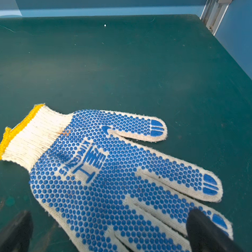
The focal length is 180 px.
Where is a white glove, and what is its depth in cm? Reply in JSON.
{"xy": [99, 180], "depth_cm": 16.6}
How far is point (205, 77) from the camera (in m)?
0.269
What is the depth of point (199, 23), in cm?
37.0
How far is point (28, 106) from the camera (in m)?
0.228
